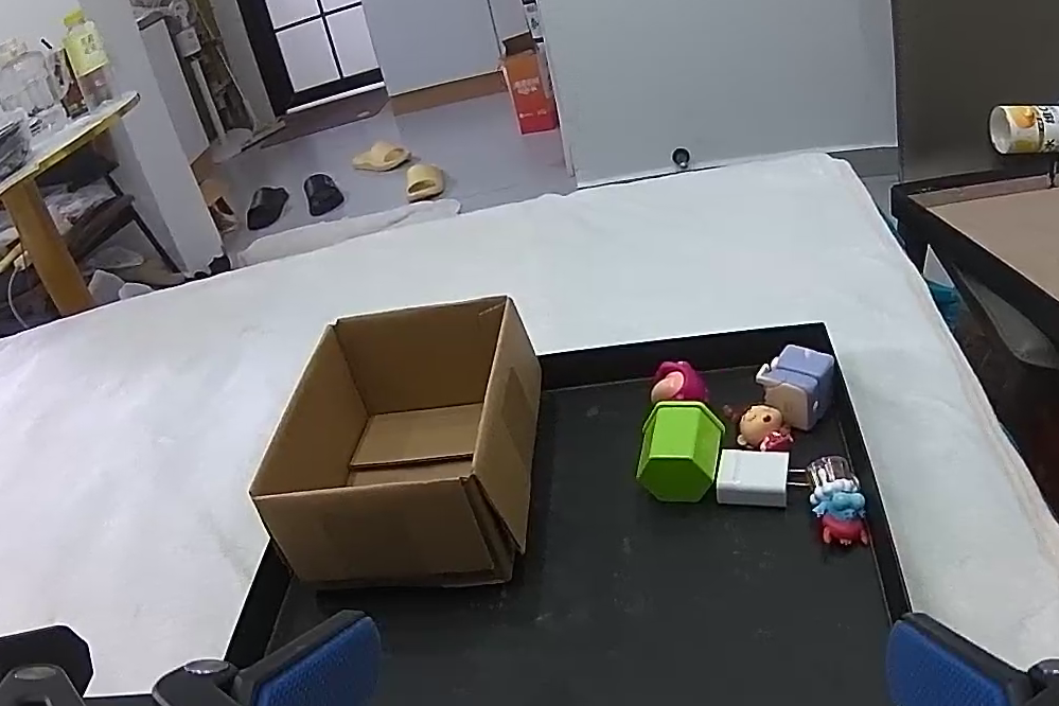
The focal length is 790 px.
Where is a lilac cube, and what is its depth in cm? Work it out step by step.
Location: (800, 382)
Opposite edges: (777, 409), (829, 354)
Span in pixels = √((829 − 777)² + (409 − 354)²) = 76 px
Real span ≈ 5.4 cm
Depth = focal length × real span / span in pixels = 790 × 5.4 / 76 = 56.1 cm
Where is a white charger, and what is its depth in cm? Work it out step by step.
Location: (753, 477)
Opposite edges: (716, 476), (788, 480)
Span in pixels = √((788 − 716)² + (480 − 476)²) = 72 px
Real span ≈ 4.5 cm
Depth = focal length × real span / span in pixels = 790 × 4.5 / 72 = 49.4 cm
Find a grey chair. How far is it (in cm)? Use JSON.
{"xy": [1018, 5], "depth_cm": 79.0}
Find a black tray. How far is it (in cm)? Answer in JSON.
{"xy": [631, 641], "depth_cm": 43.5}
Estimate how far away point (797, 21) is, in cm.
155.2
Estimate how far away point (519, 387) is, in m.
0.521
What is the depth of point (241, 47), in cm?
275.3
